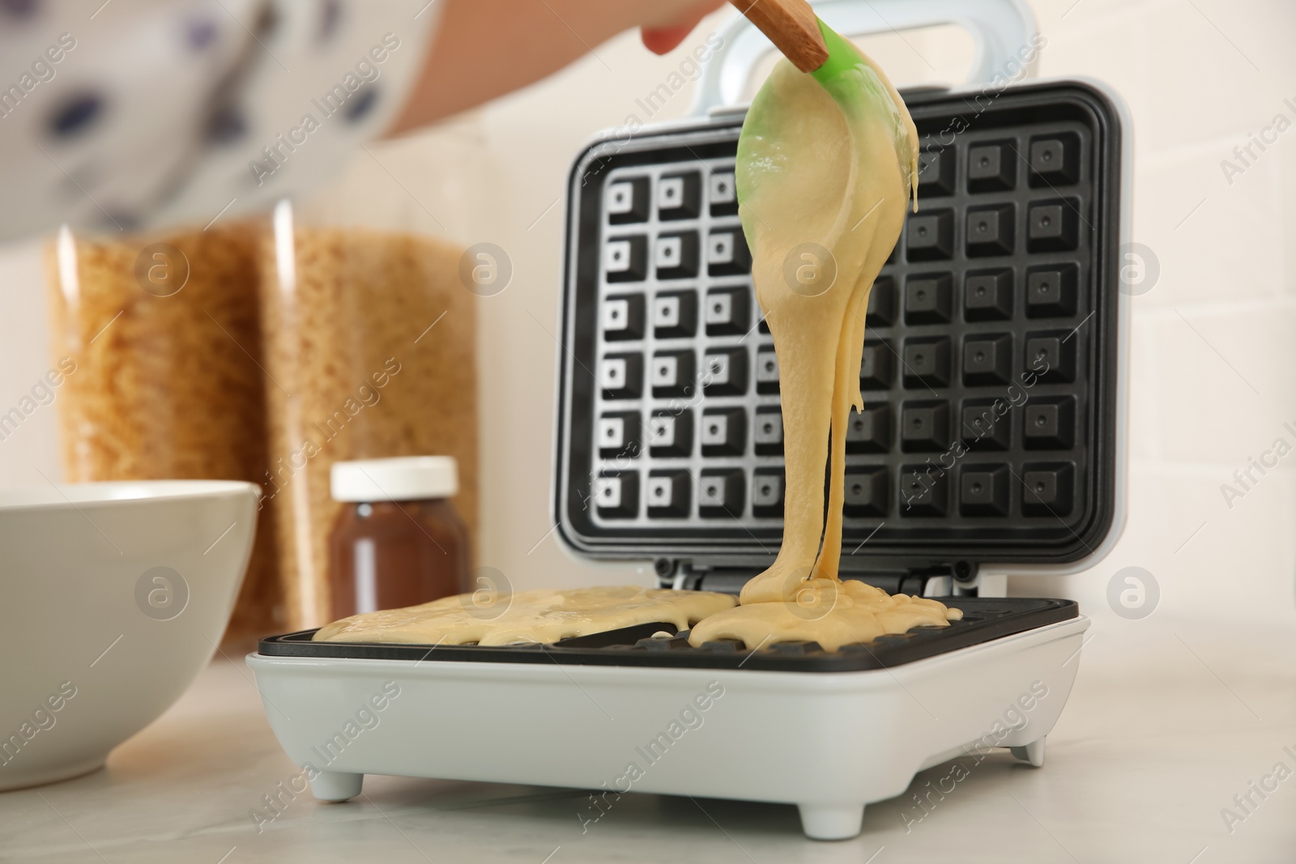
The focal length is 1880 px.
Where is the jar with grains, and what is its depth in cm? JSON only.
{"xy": [358, 377], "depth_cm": 101.6}
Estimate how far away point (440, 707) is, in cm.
62.0
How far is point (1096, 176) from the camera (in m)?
0.784
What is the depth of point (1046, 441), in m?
0.778
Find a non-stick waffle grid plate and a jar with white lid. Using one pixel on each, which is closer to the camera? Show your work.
Non-stick waffle grid plate: pixel (710, 656), depth ≈ 58.9 cm
Jar with white lid: pixel (395, 534), depth ≈ 95.3 cm
Compare the depths: 58.9 < 95.3
Closer: non-stick waffle grid plate
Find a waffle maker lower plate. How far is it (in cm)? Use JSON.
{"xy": [682, 708], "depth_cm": 59.0}
